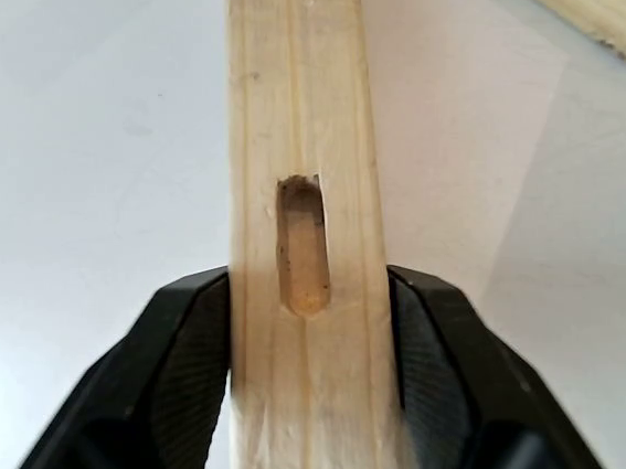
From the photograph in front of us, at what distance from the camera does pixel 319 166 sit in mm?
91

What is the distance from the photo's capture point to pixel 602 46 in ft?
0.396

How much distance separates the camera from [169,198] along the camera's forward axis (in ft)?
0.393

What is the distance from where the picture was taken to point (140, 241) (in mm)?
117

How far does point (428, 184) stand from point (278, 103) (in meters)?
0.056

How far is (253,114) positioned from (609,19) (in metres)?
0.121

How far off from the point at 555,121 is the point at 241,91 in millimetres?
104

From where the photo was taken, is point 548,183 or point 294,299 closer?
point 294,299

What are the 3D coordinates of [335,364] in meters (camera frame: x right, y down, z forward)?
(0.005, 0.030, 0.076)

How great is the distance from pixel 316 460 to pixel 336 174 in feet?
0.227

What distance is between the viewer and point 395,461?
2.87 inches

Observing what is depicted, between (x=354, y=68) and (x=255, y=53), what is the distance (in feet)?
0.096

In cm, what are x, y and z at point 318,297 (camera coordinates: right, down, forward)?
(0.1, 1.6, 8.3)

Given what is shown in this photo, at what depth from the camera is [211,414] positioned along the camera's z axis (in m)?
0.072

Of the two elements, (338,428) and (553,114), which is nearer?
(338,428)

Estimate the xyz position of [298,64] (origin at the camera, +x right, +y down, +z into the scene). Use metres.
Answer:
(-0.004, -0.048, 0.098)

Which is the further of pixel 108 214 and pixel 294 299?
pixel 108 214

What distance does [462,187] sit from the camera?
0.114 meters

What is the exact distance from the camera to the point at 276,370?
0.076m

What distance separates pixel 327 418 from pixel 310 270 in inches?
1.37

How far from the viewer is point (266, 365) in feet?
0.251
